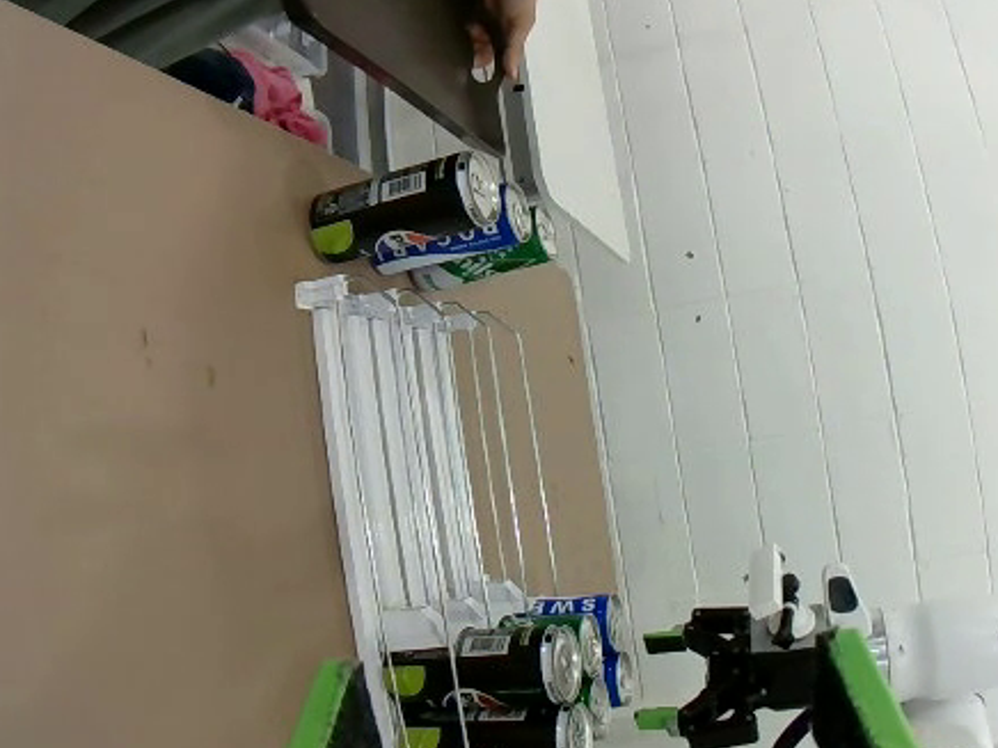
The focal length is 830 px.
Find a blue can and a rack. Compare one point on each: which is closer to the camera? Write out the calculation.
Blue can: pixel (399, 252), depth ≈ 62.3 cm
Rack: pixel (424, 442), depth ≈ 69.8 cm
Depths: 62.3 < 69.8
Closer: blue can
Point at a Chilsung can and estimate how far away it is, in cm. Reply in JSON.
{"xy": [516, 744], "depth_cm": 53.4}
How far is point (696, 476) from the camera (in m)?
2.140
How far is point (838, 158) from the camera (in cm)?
208.2
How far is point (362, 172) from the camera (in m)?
0.648
